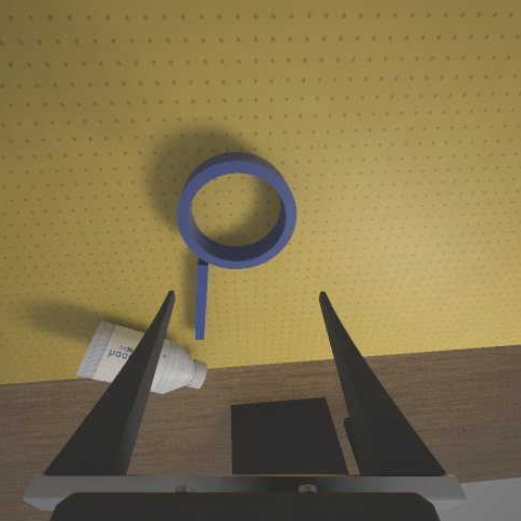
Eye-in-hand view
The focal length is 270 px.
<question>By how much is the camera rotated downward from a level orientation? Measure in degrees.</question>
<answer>54</answer>
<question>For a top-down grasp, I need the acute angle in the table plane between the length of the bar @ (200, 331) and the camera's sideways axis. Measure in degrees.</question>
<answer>81</answer>
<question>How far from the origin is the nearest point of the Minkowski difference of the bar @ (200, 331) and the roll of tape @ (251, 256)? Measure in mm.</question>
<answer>9</answer>
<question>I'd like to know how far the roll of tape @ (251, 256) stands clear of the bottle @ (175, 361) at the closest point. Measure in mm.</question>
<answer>121</answer>
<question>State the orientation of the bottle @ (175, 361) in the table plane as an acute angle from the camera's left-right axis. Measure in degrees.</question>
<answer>32</answer>
